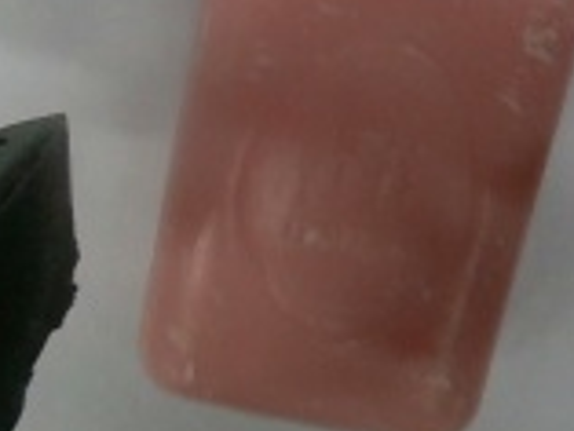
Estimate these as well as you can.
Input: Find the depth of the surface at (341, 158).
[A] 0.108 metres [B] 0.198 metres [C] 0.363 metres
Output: A
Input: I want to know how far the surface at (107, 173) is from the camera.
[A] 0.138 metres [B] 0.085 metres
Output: A
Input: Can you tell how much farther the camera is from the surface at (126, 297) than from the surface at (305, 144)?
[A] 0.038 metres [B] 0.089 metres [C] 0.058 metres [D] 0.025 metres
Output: A
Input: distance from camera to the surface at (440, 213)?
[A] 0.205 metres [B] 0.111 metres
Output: B
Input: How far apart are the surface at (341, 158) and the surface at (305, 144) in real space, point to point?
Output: 0.005 metres
